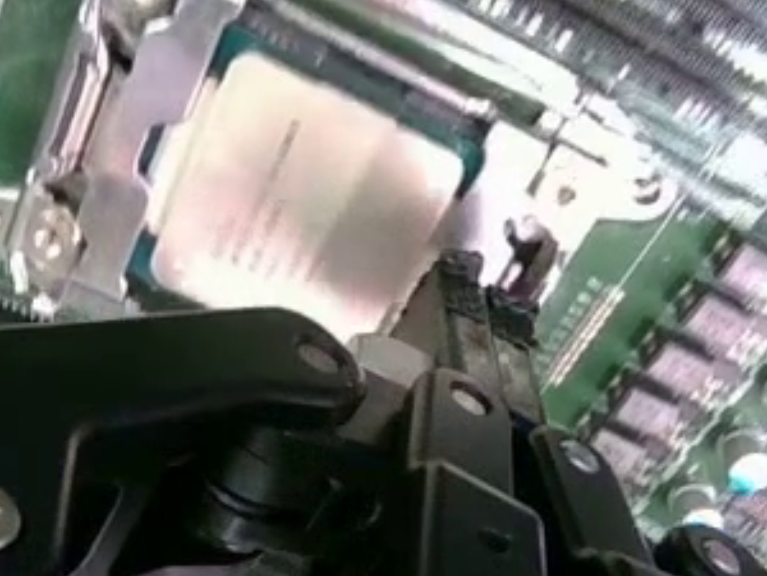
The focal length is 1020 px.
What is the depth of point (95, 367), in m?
0.092
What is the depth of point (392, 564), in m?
0.091
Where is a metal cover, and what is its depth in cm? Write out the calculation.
Position in the image: (297, 200)
Opposite edges: (162, 147), (424, 268)
Span in the image = sqrt((424 - 162)^2 + (268 - 147)^2) = 289 px
Actual span ≈ 4.5 cm
Depth = focal length * actual span / span in the image = 1020 * 4.5 / 289 = 15.9 cm
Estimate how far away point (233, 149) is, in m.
0.154
